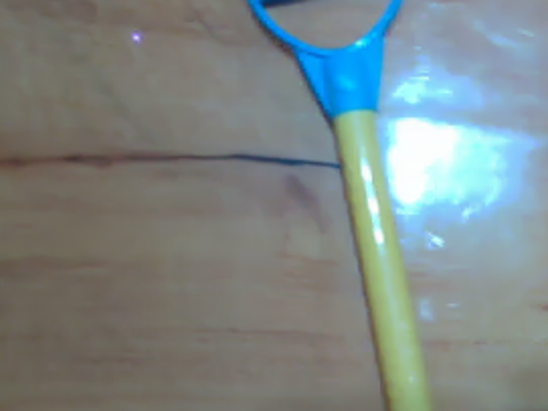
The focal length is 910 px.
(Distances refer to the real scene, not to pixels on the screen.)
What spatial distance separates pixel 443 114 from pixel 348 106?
0.166 feet

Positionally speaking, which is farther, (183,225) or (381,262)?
(183,225)

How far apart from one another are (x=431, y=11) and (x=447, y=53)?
0.072ft

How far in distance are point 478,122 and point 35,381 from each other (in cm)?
24.7

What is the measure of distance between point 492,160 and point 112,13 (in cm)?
19.7

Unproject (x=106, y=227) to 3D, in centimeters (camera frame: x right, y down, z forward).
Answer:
(-8.1, 1.1, 45.1)

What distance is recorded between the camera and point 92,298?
44.9cm

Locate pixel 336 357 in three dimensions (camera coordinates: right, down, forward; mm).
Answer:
(30, 73, 434)

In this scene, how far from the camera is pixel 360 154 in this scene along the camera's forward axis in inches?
16.46

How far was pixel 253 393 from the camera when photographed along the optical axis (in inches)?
17.21

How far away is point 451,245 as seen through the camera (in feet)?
1.419

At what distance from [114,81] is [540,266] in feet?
0.736

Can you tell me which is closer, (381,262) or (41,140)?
(381,262)

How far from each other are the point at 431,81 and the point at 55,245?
19.8 centimetres

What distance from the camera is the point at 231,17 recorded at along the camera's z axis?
453mm

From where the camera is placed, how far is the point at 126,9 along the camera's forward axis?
45.8cm

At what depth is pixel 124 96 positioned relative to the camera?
455mm

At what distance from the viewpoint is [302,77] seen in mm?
447

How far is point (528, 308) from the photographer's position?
42.7 cm

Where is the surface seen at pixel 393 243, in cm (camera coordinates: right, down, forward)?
(5.5, 1.8, 41.7)
